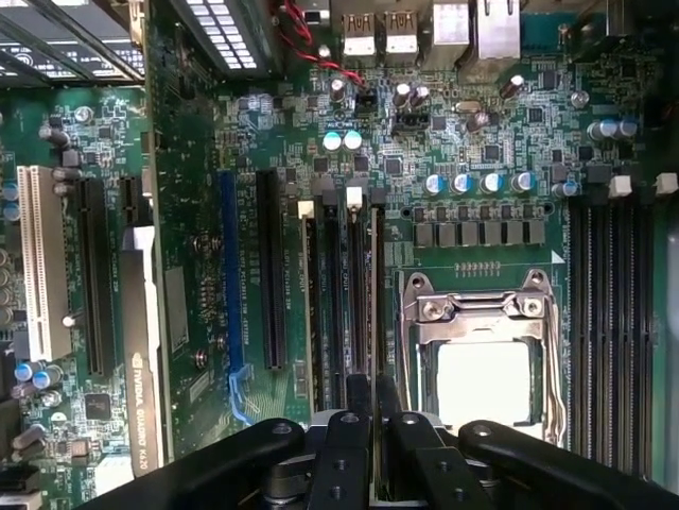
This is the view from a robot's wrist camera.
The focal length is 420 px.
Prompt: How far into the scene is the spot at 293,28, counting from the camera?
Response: 0.171 m.

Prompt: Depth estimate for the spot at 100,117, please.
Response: 0.191 m.

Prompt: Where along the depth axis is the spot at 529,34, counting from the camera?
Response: 0.181 m.

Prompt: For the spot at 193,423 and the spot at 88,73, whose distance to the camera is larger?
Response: The spot at 88,73.

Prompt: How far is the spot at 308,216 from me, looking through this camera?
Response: 0.174 m.

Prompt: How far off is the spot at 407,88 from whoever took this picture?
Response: 0.179 m.

